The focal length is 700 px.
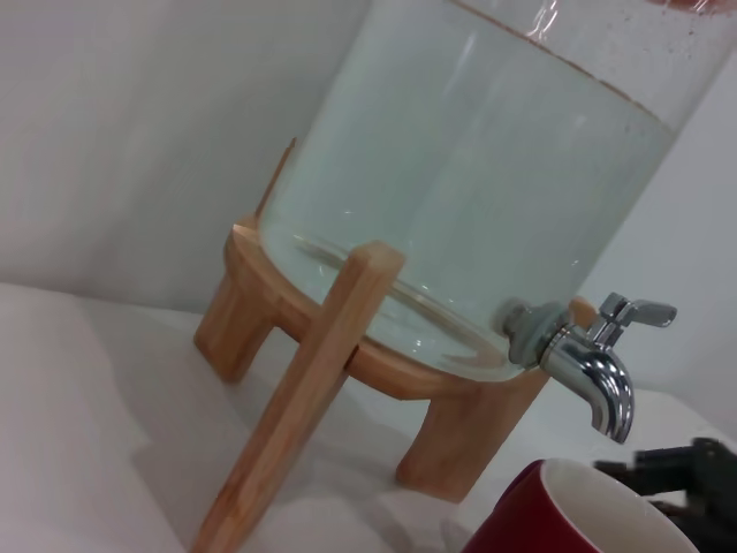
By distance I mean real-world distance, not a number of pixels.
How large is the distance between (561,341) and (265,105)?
0.702ft

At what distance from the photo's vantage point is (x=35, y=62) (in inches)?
12.94

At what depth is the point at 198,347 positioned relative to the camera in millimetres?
413

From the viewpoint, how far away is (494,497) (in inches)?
16.94

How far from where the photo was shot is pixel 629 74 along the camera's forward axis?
0.829 feet

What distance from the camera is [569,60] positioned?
250mm

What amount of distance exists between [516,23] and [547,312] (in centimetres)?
11.4

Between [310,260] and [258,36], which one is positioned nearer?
[310,260]

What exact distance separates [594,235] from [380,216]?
0.288 feet

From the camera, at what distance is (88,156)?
0.364 m

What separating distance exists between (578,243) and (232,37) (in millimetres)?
207

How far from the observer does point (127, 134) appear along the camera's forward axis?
1.207 ft

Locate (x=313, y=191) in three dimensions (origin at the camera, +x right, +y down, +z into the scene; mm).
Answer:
(-21, -39, 309)

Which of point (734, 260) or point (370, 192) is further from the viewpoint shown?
point (734, 260)

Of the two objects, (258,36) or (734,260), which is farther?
(734,260)

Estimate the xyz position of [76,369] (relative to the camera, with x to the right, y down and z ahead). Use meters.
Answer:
(-0.137, 0.043, 0.340)

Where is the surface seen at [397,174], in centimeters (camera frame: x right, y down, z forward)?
(1.5, -4.3, 28.5)

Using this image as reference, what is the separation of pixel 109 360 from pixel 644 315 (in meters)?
0.255

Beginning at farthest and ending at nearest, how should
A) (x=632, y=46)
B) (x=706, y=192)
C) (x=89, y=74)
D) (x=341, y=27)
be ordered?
(x=706, y=192), (x=341, y=27), (x=89, y=74), (x=632, y=46)

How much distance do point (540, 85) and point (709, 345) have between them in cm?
69.4

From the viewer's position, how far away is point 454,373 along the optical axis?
28.5cm

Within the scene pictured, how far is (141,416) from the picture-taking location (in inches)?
13.08

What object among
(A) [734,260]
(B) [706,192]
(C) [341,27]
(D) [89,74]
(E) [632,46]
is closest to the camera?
(E) [632,46]
